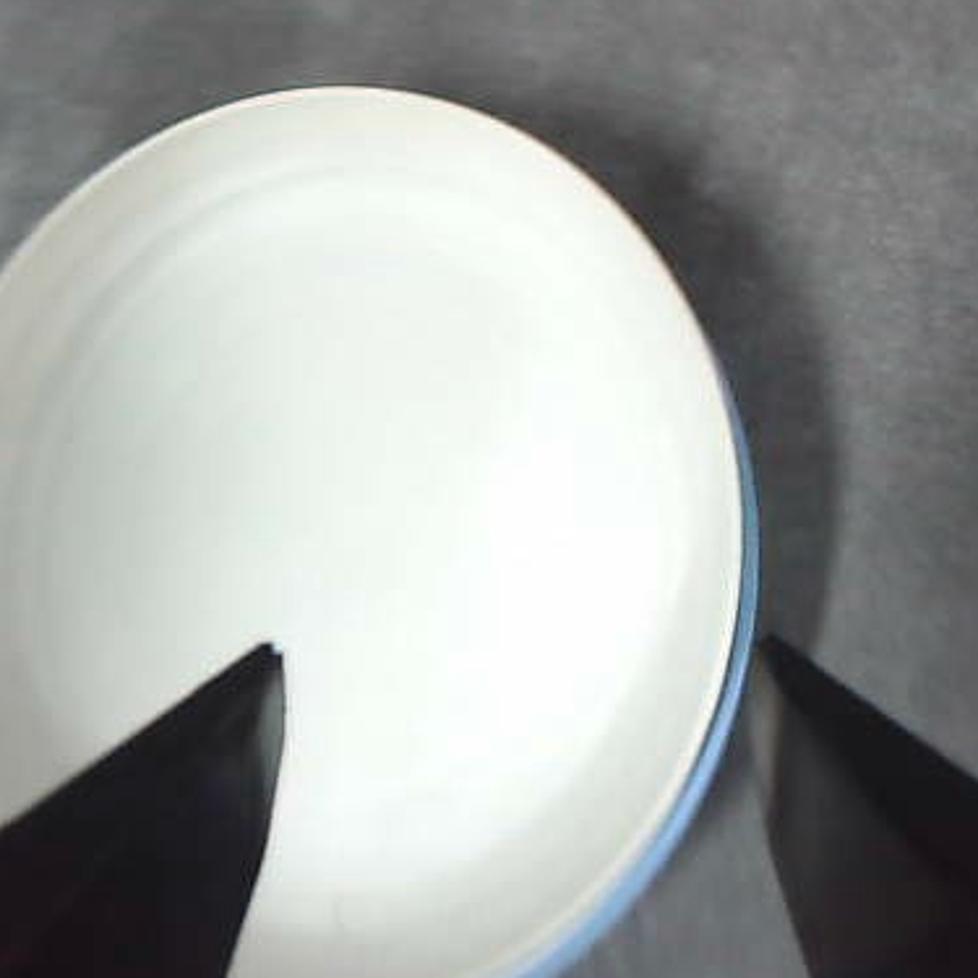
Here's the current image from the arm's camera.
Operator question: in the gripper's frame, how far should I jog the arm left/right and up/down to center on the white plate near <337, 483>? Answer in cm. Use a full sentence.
The gripper should go 4.2 cm to the left and 4.8 cm down.

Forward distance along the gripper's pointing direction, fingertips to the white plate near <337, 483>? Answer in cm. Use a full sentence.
The white plate near <337, 483> lies ahead of the gripper tips, along the gripper axis, by 14.9 cm.

